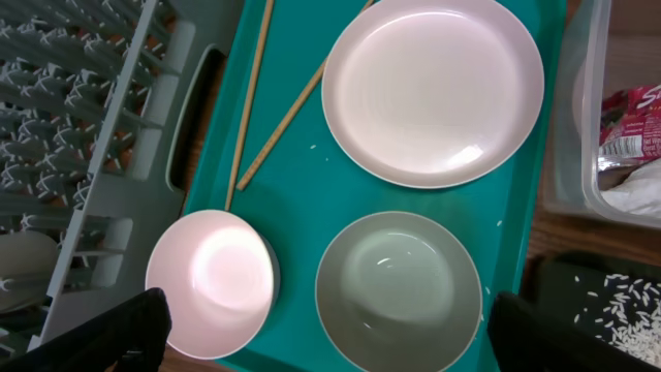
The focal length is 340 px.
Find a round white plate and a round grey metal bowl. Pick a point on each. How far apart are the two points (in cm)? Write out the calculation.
Round white plate: at (432, 88), depth: about 30.3 cm
Round grey metal bowl: at (400, 289), depth: about 28.3 cm
Difference in the image plane: about 17.9 cm
Depth difference = 30.3 - 28.3 = 2.0 cm
Distance = sqrt(difference in the image plane^2 + depth difference^2) = sqrt(17.9^2 + 2.0^2) = 18.0 cm
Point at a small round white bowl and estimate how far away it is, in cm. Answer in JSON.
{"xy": [214, 272], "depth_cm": 31.5}
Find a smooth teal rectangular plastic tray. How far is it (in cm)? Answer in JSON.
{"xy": [311, 192], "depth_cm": 31.9}
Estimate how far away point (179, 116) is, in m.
0.320
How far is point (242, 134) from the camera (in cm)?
34.0
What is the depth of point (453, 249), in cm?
26.6
